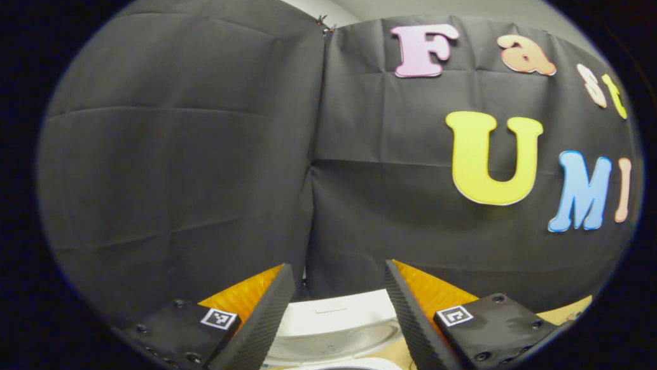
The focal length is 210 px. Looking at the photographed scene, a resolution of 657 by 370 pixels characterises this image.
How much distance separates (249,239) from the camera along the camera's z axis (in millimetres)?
644

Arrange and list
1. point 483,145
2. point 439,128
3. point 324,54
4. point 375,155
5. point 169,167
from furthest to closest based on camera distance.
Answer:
point 324,54 → point 375,155 → point 439,128 → point 483,145 → point 169,167

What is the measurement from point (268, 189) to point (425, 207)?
1.767ft

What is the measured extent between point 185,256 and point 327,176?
0.621 m

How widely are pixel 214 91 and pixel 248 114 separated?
0.495 ft

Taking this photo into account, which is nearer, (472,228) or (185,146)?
(185,146)

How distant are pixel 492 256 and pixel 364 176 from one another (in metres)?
0.584

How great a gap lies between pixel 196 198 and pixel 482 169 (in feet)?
2.916

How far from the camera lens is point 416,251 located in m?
0.628

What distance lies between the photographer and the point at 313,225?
2.750ft

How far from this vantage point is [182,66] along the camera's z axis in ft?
1.265

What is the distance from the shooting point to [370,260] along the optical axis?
28.19 inches

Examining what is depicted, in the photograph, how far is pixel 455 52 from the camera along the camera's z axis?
0.492 metres

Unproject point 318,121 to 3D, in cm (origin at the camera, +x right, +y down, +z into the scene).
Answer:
(-4.1, -29.7, 79.8)

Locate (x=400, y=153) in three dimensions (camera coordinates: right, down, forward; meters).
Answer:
(0.246, -0.123, 0.657)

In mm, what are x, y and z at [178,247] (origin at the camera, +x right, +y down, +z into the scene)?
(-459, 220, 466)

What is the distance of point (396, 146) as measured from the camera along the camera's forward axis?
66.3 centimetres

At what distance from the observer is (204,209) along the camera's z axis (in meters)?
0.530

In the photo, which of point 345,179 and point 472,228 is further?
point 345,179

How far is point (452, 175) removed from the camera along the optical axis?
0.567 metres

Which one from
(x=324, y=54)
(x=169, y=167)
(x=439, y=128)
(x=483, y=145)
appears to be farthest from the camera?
(x=324, y=54)

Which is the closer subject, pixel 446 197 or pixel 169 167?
pixel 169 167

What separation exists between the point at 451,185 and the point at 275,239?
65.2 centimetres
